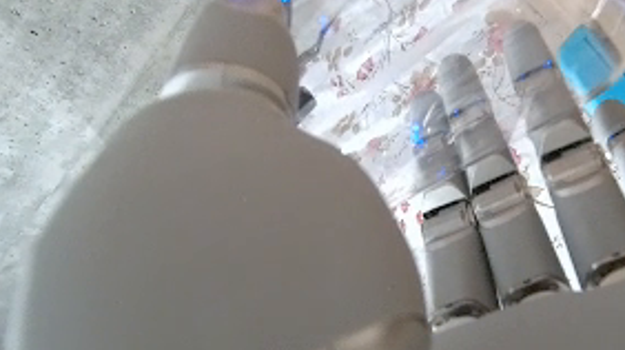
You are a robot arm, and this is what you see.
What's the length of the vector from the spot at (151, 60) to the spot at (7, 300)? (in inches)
About 25.2 in, straight-line.
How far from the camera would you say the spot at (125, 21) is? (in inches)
That's 37.5 in.
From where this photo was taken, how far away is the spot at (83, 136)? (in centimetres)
Approximately 107.8 cm.
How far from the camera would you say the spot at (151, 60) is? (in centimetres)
Roughly 102.2 cm from the viewpoint.
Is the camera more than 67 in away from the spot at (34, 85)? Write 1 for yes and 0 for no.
0
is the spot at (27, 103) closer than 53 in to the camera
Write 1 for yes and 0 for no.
1
